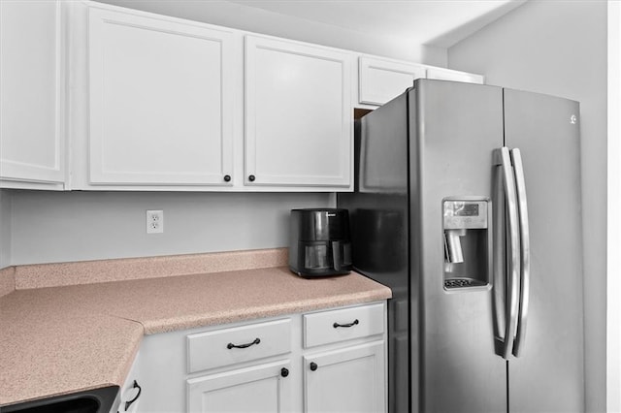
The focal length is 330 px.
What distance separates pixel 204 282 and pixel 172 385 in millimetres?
538

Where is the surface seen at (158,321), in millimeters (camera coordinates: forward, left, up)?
(1118, 513, -388)

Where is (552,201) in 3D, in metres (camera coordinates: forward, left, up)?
(1.47, -1.07, 0.02)

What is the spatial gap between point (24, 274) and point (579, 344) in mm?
2573

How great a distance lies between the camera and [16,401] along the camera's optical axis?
2.16ft

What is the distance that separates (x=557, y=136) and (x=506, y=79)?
74cm

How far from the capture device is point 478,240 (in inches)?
55.9

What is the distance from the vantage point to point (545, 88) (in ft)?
5.98

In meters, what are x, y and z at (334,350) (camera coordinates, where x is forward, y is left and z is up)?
(1.40, -0.10, -0.61)

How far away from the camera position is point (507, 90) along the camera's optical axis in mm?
1400

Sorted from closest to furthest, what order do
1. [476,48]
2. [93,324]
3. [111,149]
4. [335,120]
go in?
1. [93,324]
2. [111,149]
3. [335,120]
4. [476,48]

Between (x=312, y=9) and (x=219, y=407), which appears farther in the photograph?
(x=312, y=9)

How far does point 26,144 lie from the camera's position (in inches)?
41.9

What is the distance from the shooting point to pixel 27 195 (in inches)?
60.9

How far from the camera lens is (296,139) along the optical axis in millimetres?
1720

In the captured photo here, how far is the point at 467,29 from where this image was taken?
7.23 feet

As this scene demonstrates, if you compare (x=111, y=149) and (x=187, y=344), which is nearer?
(x=187, y=344)

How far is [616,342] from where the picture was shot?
1535 millimetres

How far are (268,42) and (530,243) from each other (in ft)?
5.02

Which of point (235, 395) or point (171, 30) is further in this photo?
point (171, 30)

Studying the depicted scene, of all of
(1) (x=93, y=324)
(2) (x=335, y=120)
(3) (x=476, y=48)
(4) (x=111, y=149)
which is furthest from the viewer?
(3) (x=476, y=48)

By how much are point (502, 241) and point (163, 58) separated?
65.1 inches

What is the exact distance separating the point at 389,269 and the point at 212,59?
127 centimetres
